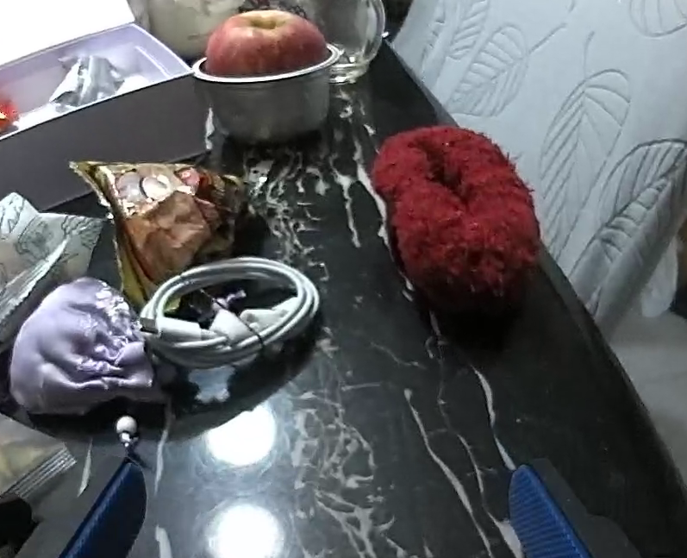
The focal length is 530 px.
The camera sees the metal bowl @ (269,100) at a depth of thirty-one centimetres.
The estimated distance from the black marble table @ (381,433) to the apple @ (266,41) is twenty-three centimetres.
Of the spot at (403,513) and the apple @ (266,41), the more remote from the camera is the apple @ (266,41).
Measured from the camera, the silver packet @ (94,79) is thirty-eight centimetres away.
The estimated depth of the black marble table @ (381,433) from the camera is eighteen centimetres.
